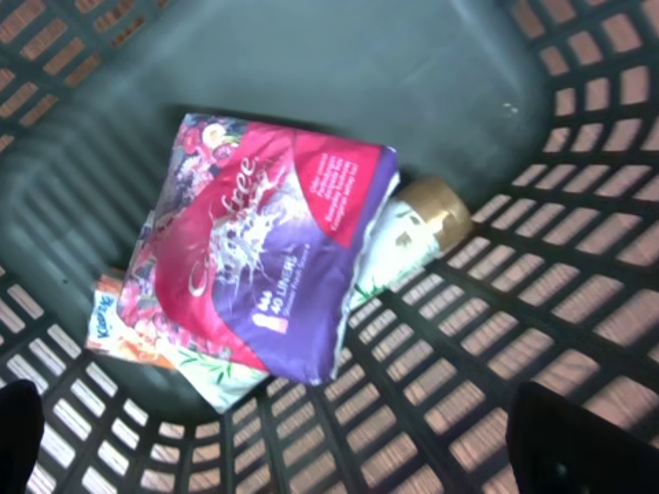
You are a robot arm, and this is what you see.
Gripper aimed at the magenta-and-purple packet, within 40 millimeters? Yes or no? Answer: Yes.
How much further along its pointing direction must the tool tip go to reach the level of the magenta-and-purple packet? Tell me briefly. Answer: 134 millimeters.
